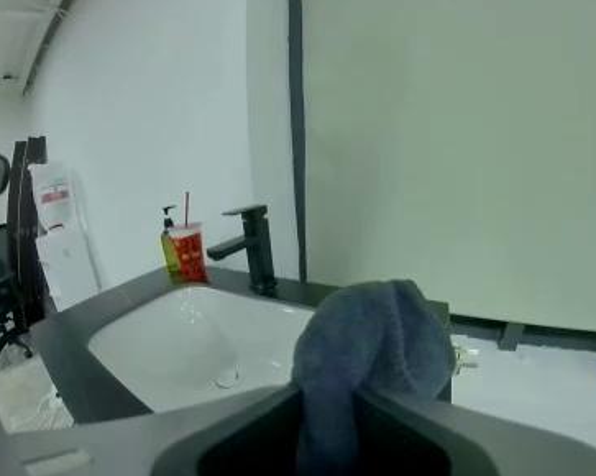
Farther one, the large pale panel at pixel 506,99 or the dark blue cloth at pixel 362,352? large pale panel
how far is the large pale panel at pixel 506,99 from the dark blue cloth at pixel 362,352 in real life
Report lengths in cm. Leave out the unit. 70.9
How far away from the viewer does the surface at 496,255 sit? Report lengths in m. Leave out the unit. 0.538
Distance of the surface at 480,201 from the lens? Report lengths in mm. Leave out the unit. 535
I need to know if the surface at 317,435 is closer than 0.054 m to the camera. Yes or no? no
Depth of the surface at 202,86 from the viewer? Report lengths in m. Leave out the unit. 0.701
